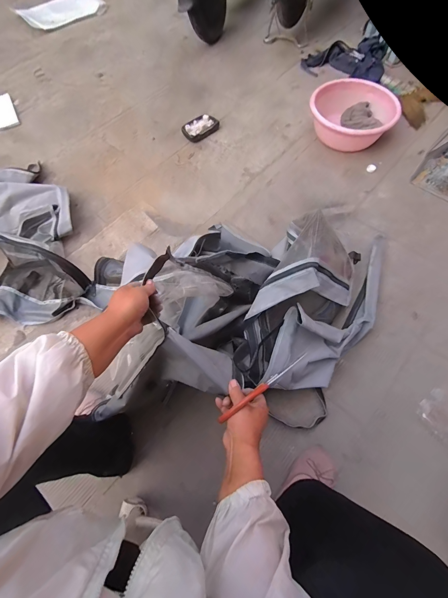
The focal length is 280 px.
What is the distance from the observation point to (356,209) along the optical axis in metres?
1.032

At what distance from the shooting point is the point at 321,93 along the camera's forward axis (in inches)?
48.39

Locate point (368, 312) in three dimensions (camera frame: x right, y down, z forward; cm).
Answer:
(43.3, 3.9, 83.2)

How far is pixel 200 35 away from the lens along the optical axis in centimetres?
160.0

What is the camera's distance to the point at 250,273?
0.667m

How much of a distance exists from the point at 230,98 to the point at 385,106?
0.716 metres

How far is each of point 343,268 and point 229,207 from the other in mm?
507

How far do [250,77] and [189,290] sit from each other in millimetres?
1506

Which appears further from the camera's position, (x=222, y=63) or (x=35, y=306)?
(x=222, y=63)

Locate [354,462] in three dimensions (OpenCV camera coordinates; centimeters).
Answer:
(32.2, 40.1, 68.3)

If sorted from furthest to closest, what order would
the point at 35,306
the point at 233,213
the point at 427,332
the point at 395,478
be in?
the point at 233,213 > the point at 35,306 > the point at 427,332 > the point at 395,478

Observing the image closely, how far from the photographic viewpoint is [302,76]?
58.31 inches

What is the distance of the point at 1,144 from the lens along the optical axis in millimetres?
1283

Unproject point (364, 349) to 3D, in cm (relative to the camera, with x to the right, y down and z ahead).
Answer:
(41.9, 15.1, 82.8)

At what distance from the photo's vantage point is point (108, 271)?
0.872 meters

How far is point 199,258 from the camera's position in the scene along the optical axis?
0.573m

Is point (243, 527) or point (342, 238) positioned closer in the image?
point (243, 527)

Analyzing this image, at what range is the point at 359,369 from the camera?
80.8 centimetres

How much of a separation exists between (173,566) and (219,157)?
1274mm

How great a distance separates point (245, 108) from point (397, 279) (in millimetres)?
1085

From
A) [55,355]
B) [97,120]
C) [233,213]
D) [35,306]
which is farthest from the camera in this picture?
[97,120]

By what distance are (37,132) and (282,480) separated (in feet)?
5.748

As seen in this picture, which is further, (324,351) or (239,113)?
(239,113)
